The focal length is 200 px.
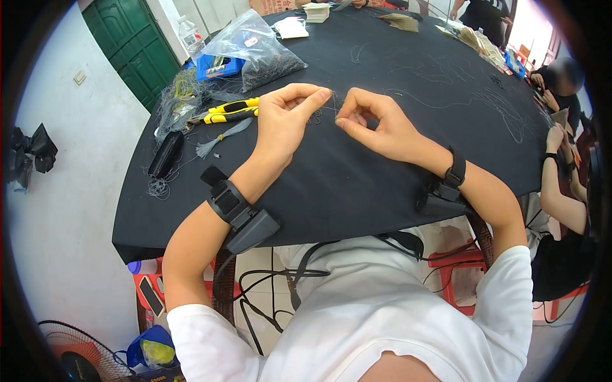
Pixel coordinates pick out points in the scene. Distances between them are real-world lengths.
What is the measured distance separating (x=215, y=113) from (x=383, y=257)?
1.432 feet

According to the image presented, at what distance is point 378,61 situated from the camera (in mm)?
384

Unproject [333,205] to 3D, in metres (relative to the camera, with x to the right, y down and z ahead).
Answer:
(0.036, 0.017, 0.253)

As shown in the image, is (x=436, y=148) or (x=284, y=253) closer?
(x=436, y=148)

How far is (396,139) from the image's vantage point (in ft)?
0.625

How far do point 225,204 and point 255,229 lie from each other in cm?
4.4

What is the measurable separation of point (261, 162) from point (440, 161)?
211 millimetres

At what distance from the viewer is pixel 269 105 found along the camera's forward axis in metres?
0.199

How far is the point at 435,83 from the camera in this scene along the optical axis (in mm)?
337

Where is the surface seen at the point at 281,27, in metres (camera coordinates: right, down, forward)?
(-0.091, -0.621, 0.536)

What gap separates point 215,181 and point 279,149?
8.0cm

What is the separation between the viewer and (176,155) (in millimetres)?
333

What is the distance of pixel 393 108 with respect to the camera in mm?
177

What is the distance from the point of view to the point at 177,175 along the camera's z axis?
31.2 centimetres

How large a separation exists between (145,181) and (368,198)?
0.442 metres

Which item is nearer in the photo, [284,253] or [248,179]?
[248,179]

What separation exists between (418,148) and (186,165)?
1.230 ft

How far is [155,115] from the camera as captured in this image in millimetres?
414

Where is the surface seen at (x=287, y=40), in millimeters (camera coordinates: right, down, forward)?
(-59, -497, 496)

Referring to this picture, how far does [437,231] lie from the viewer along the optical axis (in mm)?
904
